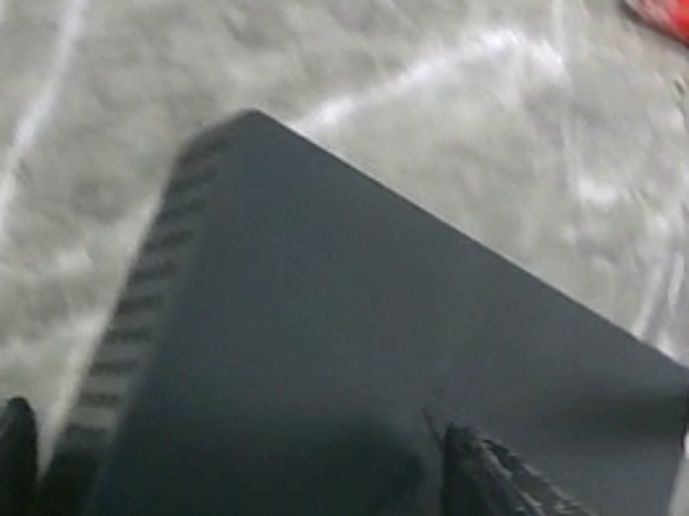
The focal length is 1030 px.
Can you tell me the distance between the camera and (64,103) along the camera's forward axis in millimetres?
160

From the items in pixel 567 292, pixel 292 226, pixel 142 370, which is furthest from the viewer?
pixel 567 292

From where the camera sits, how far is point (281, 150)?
172mm

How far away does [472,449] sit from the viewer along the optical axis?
0.446ft

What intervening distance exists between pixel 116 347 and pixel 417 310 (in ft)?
0.18

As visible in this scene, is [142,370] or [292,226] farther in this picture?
[292,226]

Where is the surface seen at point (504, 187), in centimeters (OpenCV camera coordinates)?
(3.1, -1.3, 20.2)

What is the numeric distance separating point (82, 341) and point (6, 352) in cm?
1.2

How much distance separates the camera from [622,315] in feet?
0.70

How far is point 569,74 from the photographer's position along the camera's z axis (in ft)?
0.70

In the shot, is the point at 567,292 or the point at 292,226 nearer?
the point at 292,226

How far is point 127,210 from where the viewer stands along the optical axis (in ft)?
0.53

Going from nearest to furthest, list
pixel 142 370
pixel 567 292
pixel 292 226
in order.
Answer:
pixel 142 370 → pixel 292 226 → pixel 567 292

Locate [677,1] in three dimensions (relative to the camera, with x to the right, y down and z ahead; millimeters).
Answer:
(72, -55, 230)

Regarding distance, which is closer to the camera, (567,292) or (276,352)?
(276,352)

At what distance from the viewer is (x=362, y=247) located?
0.18 m

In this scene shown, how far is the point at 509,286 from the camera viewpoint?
19.3cm

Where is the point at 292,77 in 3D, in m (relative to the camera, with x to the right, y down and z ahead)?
(-0.009, -0.031, 0.181)

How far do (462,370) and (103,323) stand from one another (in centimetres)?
6.4

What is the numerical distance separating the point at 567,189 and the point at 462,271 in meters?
0.04

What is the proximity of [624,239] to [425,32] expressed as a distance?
61 millimetres

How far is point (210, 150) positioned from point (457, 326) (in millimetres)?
54

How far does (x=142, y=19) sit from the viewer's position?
168mm
